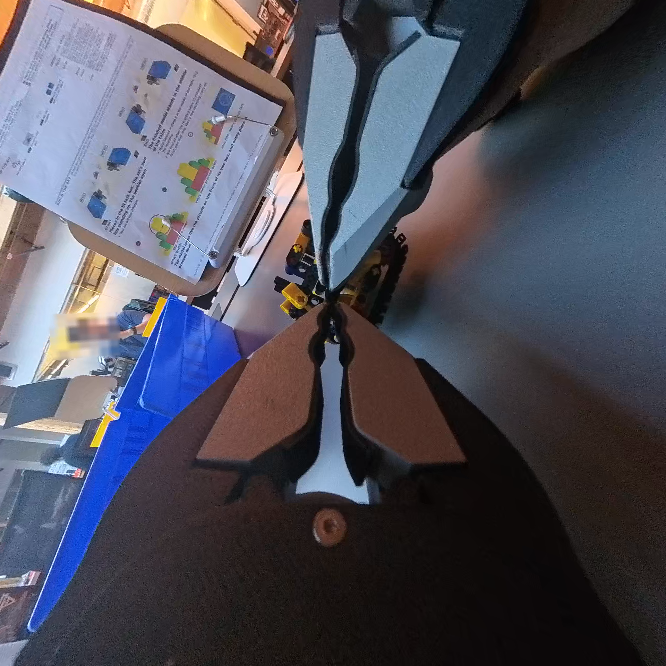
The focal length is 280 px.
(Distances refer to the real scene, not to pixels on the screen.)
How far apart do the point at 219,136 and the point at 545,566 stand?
0.52 metres

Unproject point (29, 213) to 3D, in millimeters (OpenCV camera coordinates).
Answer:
(-5294, -2079, 4876)

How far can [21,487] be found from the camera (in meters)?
1.09

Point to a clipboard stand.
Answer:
(126, 126)

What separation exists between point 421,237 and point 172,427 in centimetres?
17.6

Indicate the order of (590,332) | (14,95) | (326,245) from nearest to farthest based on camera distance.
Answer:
(590,332)
(326,245)
(14,95)

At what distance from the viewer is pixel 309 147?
5.01 inches

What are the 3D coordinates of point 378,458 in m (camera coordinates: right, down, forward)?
(0.011, 0.030, 0.068)

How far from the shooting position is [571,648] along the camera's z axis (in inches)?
1.50

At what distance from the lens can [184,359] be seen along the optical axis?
26.9 centimetres

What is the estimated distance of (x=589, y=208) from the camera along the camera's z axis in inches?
4.48

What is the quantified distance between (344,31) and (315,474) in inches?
8.69

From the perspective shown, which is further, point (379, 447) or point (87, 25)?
point (87, 25)

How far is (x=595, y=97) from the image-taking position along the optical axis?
0.13 metres

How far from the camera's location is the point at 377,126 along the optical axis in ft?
0.34

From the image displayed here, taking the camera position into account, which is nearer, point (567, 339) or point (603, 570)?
point (603, 570)

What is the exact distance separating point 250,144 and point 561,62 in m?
0.37

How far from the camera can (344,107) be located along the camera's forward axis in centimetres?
11.2
